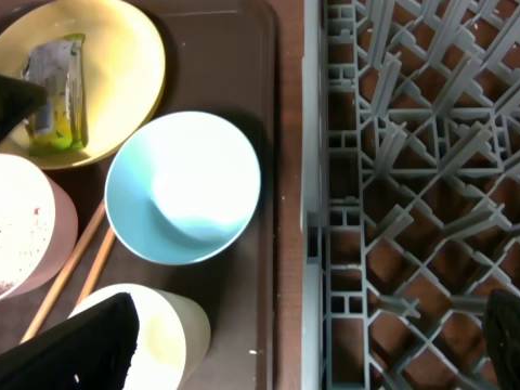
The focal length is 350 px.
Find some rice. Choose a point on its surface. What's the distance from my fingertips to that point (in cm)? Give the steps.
Where the fingertips would meet: pixel (302, 322), depth ≈ 9.5 cm
Rice: pixel (11, 234), depth ≈ 29.8 cm
Ahead = object depth − fingertip depth = 29.8 − 9.5 = 20.3 cm
Right of the fingertips ≈ -25.0 cm
Down from the fingertips ≈ 0.0 cm
Distance = √(ahead² + right² + down²) = √(20.3² + (-25.0)² + 0.0²) = 32.2 cm
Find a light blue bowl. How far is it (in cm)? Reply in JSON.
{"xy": [182, 189], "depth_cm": 30.5}
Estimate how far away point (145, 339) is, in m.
0.198
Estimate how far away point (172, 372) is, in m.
0.193
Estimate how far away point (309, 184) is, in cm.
20.2
